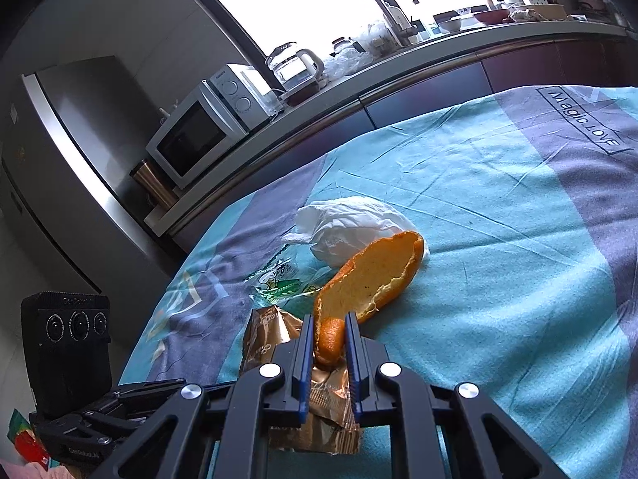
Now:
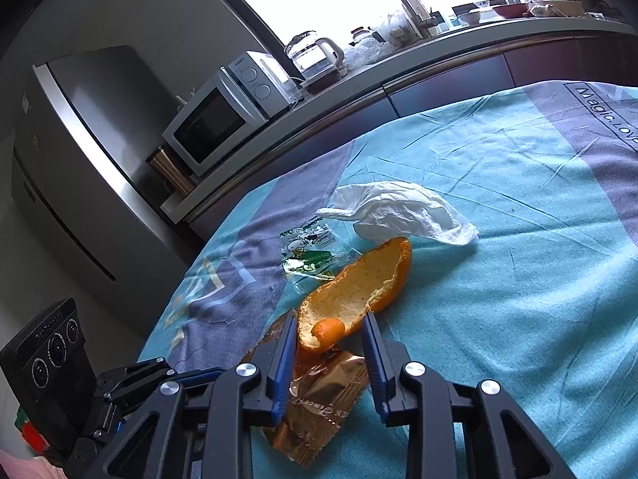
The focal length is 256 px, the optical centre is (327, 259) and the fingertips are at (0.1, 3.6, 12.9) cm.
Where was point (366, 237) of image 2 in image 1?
[323, 261]
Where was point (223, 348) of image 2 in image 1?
[198, 360]
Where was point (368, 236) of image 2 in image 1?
[324, 260]
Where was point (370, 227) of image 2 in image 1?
[323, 254]
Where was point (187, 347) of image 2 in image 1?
[167, 359]
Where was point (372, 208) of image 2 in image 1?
[325, 235]
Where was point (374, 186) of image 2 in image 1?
[327, 211]
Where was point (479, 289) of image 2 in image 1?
[429, 304]
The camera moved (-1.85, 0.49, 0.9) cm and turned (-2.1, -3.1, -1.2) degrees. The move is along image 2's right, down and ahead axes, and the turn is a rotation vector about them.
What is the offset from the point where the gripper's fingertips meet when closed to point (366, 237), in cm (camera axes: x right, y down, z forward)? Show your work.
Same point in image 1: (323, 261)
Lens distortion: small
Corrected for the turn = (323, 261) rotated by (2.1, 3.1, 1.2) degrees = (337, 252)
Shift in x = 337 − 366 = -29 px
Pixels from centre = 337 − 327 = 10 px
Depth = (focal length × move right − pixels from centre × move ahead) ÷ shift = (256 × (-1.85) − 10 × 0.9) ÷ (-29) = (-473.6 − 9) ÷ (-29) = -482.6 ÷ (-29) = 16.6 cm
Right of the camera = (x − centre x) × depth ÷ focal length = (366 − 327) × 16.6 ÷ 256 = 2.5 cm
Down from the camera = (y − centre y) × depth ÷ focal length = (237 − 259) × 16.6 ÷ 256 = -1.4 cm
Offset = (right, down, depth) − fingertips = (2.5, -1.4, 16.6) − (0.1, 3.6, 12.9) = (2.4, -5.0, 3.7) cm
Between the fingers? no
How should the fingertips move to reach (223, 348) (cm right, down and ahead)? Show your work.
Same point in image 1: (198, 360)
Lens distortion: too large to triangulate
Estimated depth ≈ 20.5 cm
Right of the camera ≈ -9.3 cm
Down from the camera ≈ 7.9 cm
Offset = (right, down, depth) − fingertips = (-9.3, 7.9, 20.5) − (0.1, 3.6, 12.9) = (-9.4, 4.3, 7.6) cm
Between the fingers? no
